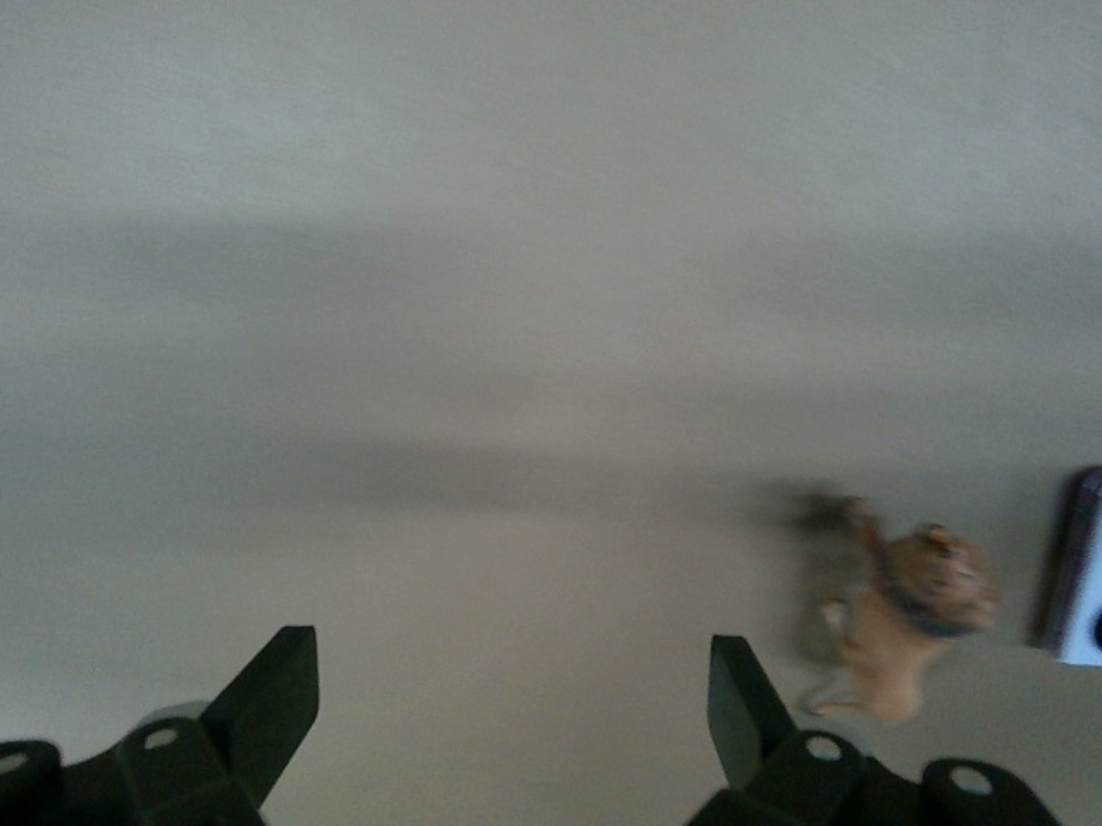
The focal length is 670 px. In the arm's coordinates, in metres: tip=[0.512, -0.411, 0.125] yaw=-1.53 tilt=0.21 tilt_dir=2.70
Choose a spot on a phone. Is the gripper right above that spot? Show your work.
Phone: pixel (1073, 606)
Going straight down, the gripper lands at: (561, 483)
Offset right in the picture ≈ 0.208 m
Offset up in the picture ≈ -0.046 m
Picture right, in the arm's axes = (cos(yaw), sin(yaw)) = (cos(-1.53), sin(-1.53)) = (0.041, -0.999)
Picture up, in the arm's axes = (-sin(yaw), cos(yaw)) = (0.999, 0.041)
Move = offset right * picture right + offset up * picture up = 0.208 * (0.041, -0.999) + (-0.046) * (0.999, 0.041) = (-0.037, -0.210) m
New position = tip + move = (0.512, -0.411) + (-0.037, -0.210) = (0.475, -0.621) m
Length of the move = sqrt((-0.037)^2 + (-0.210)^2) = 0.213 m
Lined up (within 0.02 m)? 0.213 >= 0.02, so no
